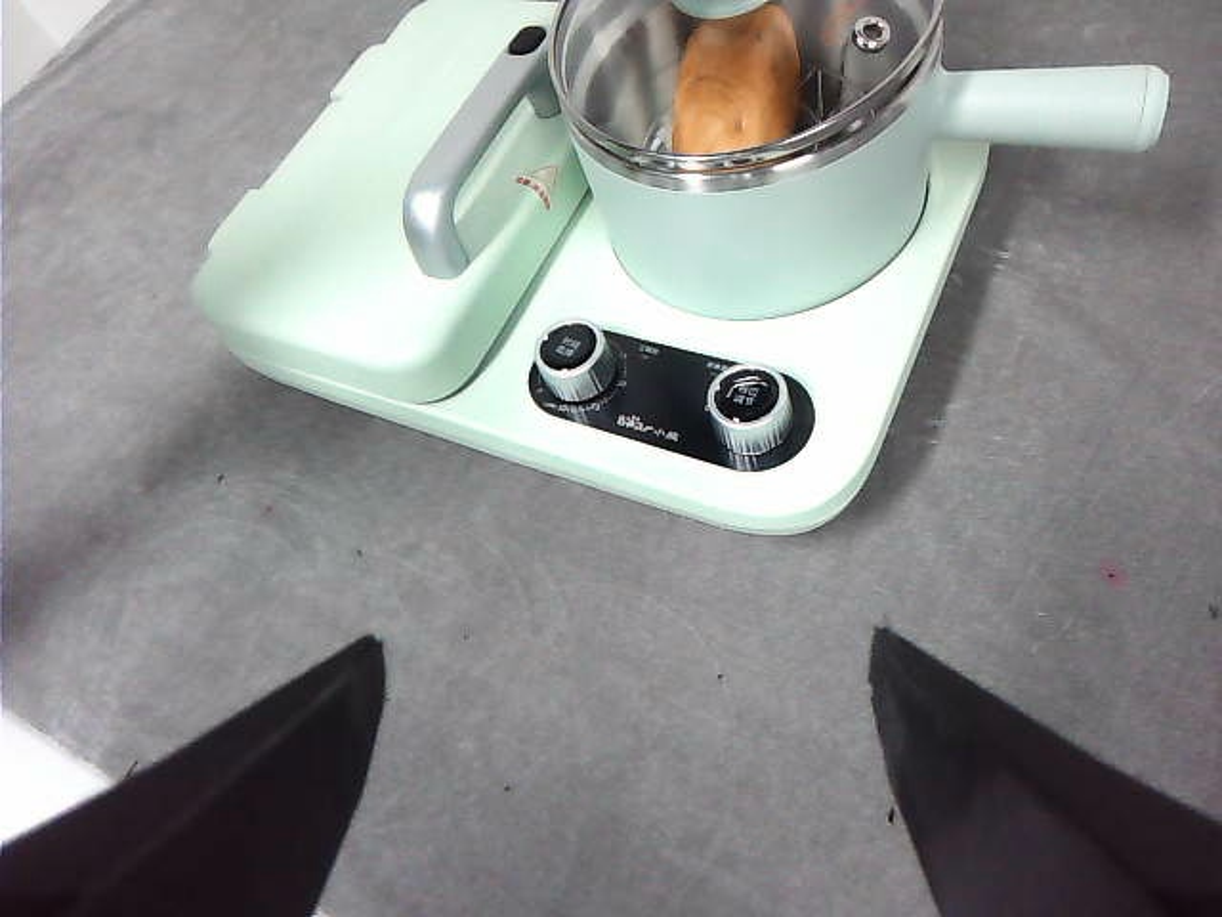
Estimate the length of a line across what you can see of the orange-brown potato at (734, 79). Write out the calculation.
True size: about 5.2 cm
Edge pixels: (678, 79), (799, 79)
Size in pixels = 799 - 678 = 121 px
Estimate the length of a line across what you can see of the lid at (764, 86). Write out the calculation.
True size: about 13.8 cm
Edge pixels: (556, 86), (904, 86)
Size in pixels = 904 - 556 = 348 px
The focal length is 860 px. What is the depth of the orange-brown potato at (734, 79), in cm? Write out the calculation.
Depth = focal length * true size / size in pixels = 860 * 5.2 / 121 = 37.0 cm
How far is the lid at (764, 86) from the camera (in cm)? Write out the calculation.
Depth = focal length * true size / size in pixels = 860 * 13.8 / 348 = 34.1 cm
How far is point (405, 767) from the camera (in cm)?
38.1
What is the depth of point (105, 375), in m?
0.560
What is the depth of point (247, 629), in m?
0.438
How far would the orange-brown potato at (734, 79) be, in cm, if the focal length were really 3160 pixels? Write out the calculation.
Depth = focal length * true size / size in pixels = 3160 * 5.2 / 121 = 135.8 cm
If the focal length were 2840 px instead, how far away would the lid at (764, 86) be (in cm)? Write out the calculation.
Depth = focal length * true size / size in pixels = 2840 * 13.8 / 348 = 112.6 cm
